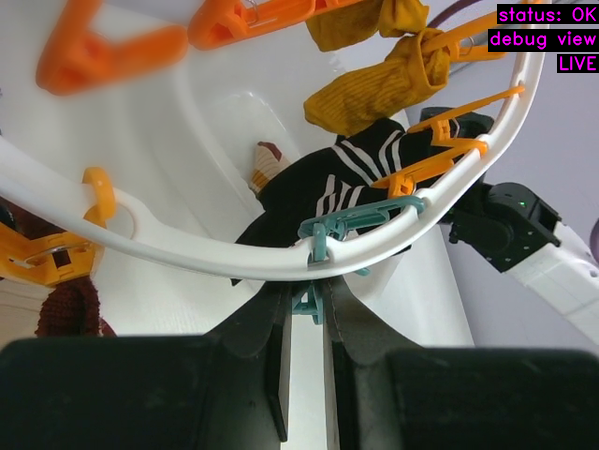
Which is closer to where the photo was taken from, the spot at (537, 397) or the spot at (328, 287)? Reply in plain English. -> When the spot at (537, 397) and the spot at (328, 287) are compared by distance to the camera, the closer is the spot at (537, 397).
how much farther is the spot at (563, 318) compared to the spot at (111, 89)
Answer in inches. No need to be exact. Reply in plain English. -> The depth gap between the spot at (111, 89) and the farther spot at (563, 318) is 11 inches.
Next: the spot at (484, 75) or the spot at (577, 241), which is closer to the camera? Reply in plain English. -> The spot at (484, 75) and the spot at (577, 241) differ in depth, and the closer of them is the spot at (577, 241).
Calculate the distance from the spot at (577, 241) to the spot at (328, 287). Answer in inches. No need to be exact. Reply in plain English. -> The 3D distance between the spot at (577, 241) and the spot at (328, 287) comes to 13 inches.
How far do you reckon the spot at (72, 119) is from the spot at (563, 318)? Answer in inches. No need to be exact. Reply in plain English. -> The distance separating the spot at (72, 119) and the spot at (563, 318) is roughly 34 inches.
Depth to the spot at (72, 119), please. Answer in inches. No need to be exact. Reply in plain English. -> In camera coordinates, the spot at (72, 119) has a depth of 15 inches.
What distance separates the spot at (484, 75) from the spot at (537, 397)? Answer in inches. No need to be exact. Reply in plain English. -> Between the spot at (484, 75) and the spot at (537, 397), the distance is 36 inches.
